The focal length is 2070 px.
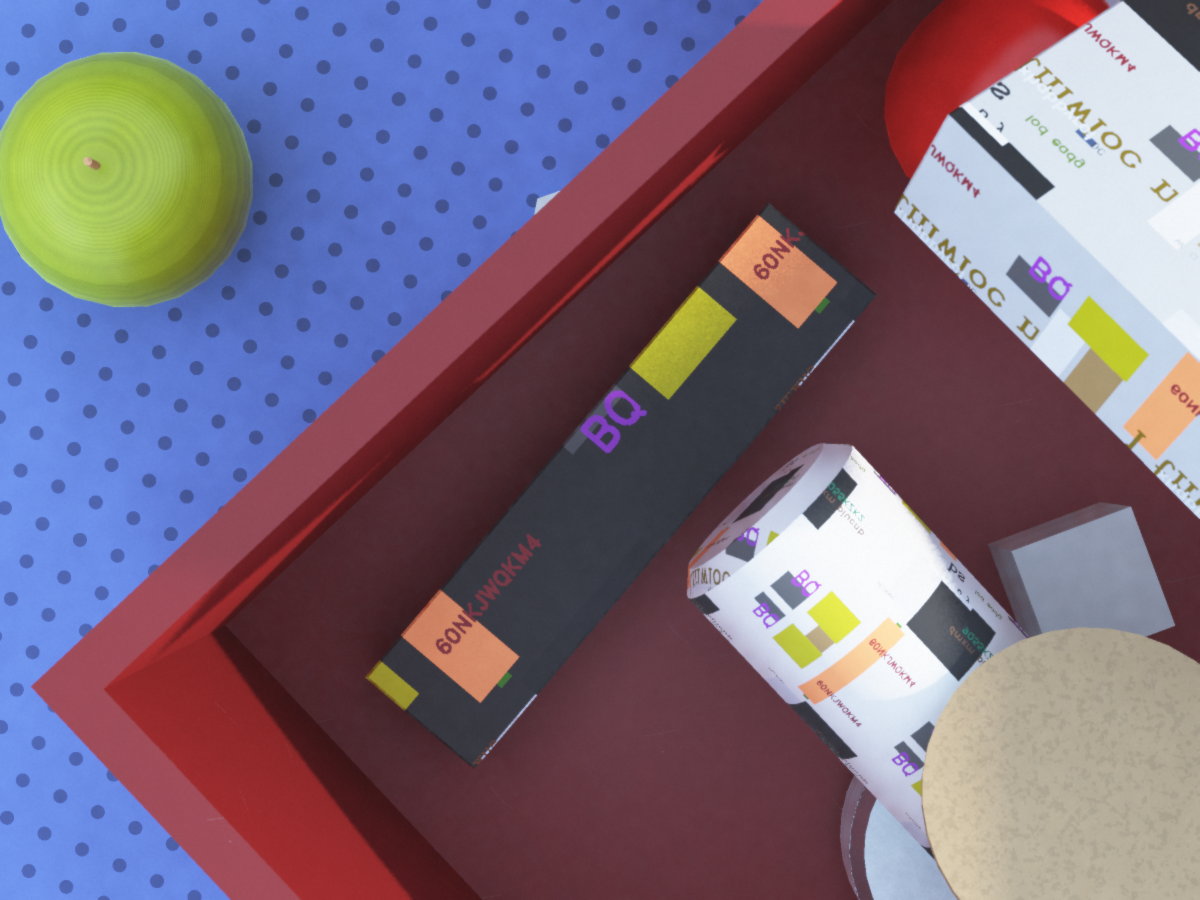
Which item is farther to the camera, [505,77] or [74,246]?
[505,77]

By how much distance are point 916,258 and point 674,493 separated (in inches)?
4.64

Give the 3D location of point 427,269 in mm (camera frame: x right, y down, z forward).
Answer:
(-57, -60, 683)

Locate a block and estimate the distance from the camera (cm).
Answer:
(1082,574), 64.2 cm

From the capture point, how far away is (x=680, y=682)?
0.68 m

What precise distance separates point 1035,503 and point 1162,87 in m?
0.20

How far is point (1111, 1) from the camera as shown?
621mm

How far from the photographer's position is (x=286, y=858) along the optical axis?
1.746 feet

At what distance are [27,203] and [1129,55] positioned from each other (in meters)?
0.32

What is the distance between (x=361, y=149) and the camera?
0.68m

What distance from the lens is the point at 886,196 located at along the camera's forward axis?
2.230 ft

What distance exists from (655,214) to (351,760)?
205mm

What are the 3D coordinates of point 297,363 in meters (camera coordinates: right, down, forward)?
(-0.100, -0.029, 0.683)

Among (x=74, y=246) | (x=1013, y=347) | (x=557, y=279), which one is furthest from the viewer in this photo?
(x=1013, y=347)

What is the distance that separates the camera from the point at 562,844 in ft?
2.24

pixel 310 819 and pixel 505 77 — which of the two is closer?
pixel 310 819

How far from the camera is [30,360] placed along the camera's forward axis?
2.242ft

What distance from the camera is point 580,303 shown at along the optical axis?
0.68m
